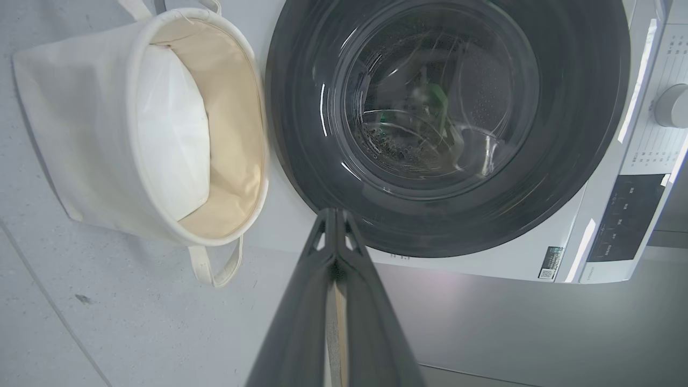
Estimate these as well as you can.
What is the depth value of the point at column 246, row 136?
about 0.337 m
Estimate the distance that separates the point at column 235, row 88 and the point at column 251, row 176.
about 0.113 m
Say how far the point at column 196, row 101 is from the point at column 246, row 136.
about 0.070 m
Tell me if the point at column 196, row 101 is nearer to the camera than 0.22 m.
no
